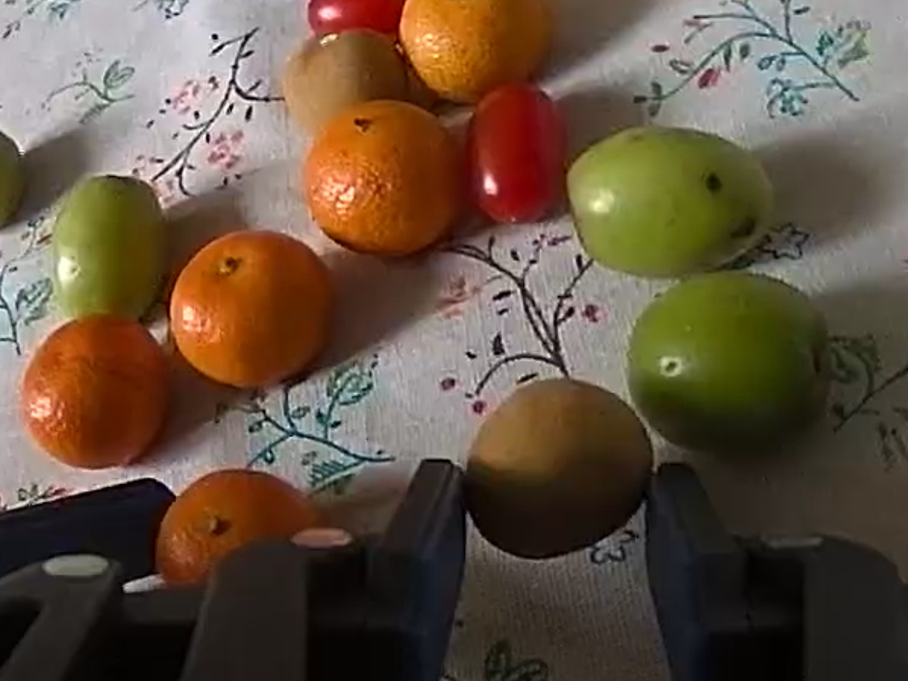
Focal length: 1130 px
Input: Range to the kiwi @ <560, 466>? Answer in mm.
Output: Depth: 138 mm.
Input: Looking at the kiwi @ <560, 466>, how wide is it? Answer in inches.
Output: Something like 0.9 in.
